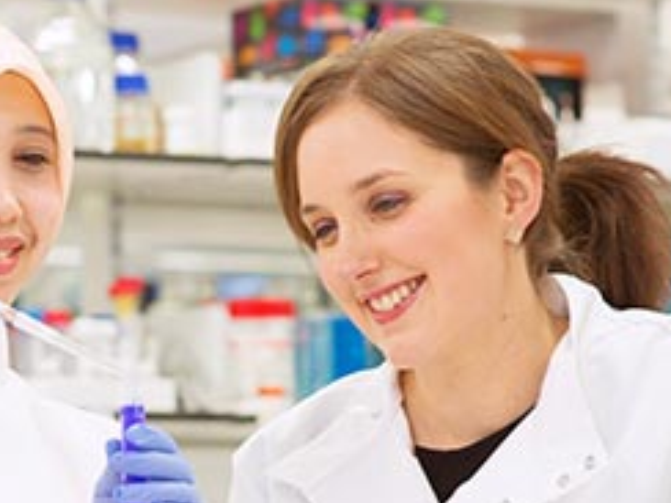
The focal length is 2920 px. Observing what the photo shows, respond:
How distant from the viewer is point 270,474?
284cm

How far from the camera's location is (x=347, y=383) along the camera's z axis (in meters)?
2.89

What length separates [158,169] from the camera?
4808 mm

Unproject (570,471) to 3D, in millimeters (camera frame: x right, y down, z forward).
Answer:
(212, 199, 2643)

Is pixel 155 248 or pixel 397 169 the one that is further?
pixel 155 248

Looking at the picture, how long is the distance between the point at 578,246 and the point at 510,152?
0.81ft

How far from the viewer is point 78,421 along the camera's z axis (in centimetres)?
284

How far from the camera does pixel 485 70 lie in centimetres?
278

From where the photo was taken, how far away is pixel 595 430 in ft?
8.74

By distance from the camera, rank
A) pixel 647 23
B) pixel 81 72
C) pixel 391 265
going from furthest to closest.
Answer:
pixel 647 23
pixel 81 72
pixel 391 265

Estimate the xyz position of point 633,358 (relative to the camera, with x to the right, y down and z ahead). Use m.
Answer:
(0.27, 0.10, 2.68)

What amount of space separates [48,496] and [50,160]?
321 mm

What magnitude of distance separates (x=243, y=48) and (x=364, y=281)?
2.40m

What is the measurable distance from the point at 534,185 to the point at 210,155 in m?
2.04

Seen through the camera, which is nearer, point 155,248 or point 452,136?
point 452,136

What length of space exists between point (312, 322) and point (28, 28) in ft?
2.25

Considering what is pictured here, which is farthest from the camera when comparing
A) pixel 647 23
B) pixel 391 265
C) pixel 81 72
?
pixel 647 23

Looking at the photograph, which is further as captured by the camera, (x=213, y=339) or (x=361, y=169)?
(x=213, y=339)

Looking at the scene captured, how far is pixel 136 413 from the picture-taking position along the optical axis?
7.93ft

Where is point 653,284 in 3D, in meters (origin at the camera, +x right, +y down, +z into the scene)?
(0.32, 0.03, 3.00)

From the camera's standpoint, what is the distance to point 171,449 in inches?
96.9

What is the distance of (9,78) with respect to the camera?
273 centimetres

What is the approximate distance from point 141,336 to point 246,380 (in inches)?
7.4
